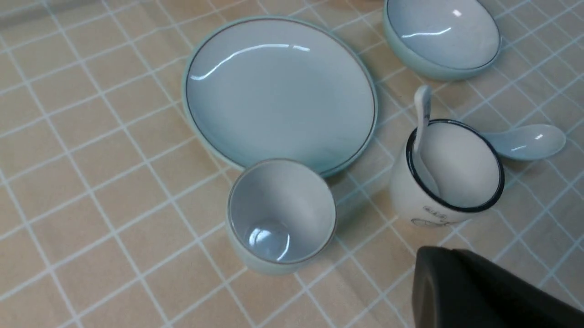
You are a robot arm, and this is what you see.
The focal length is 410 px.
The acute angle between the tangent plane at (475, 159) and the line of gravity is 17°.
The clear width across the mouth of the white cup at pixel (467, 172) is 0.071 m.
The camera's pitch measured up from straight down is 30°.
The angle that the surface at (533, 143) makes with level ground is 30°.
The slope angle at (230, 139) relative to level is 16°.
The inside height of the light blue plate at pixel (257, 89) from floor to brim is 0.014 m.
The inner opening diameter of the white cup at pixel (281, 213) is 0.067 m.
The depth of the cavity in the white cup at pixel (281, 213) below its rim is 0.072 m.
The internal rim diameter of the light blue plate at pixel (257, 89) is 0.165 m.
